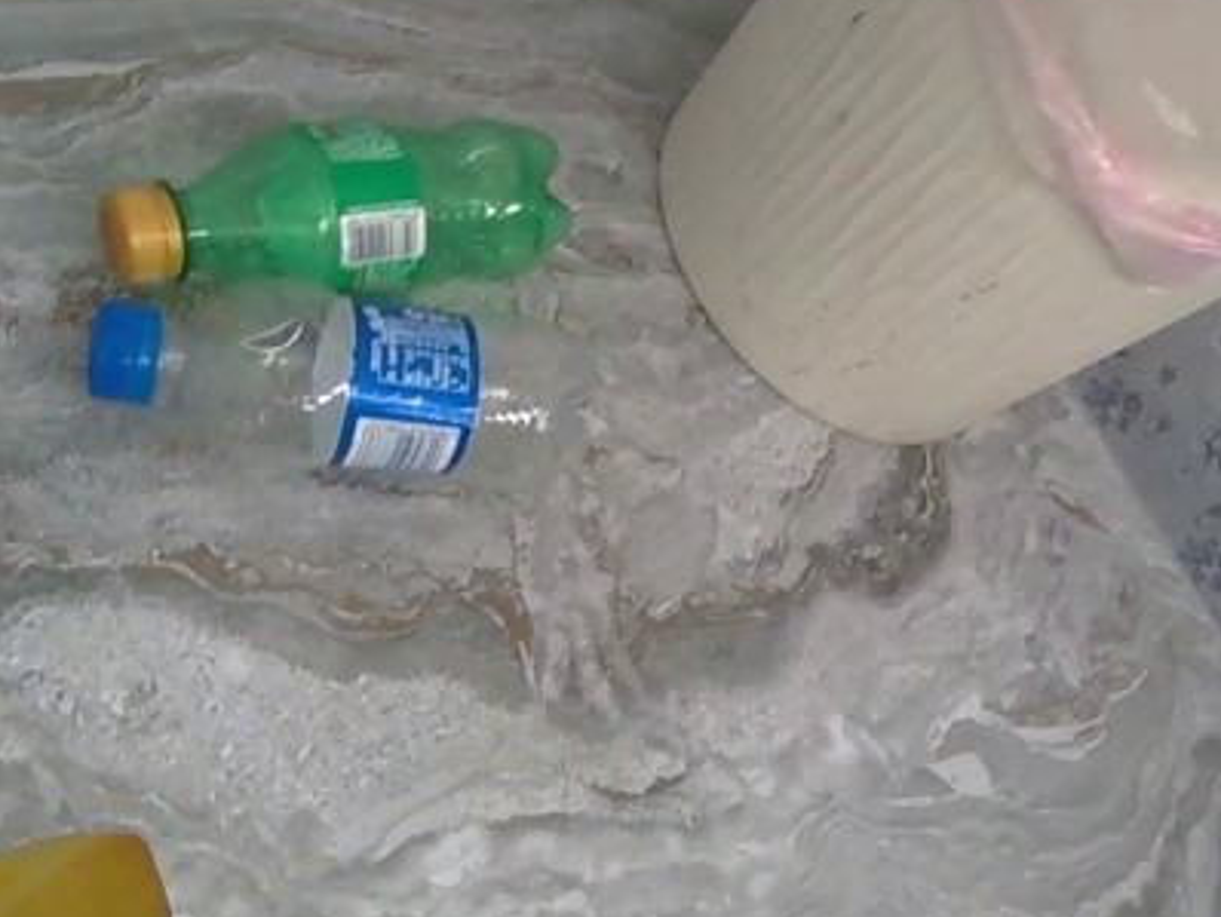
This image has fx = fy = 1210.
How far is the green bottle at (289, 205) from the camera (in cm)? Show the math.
True size ~ 15.7 cm
Endpoints: (102, 205), (562, 205)
Size in pixels = 562 - 102 = 460 px
Distance from the camera = focal length * true size / size in pixels = 1210 * 15.7 / 460 = 41.3 cm
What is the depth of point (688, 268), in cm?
55.0
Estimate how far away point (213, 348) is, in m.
0.37
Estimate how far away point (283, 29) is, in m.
0.48
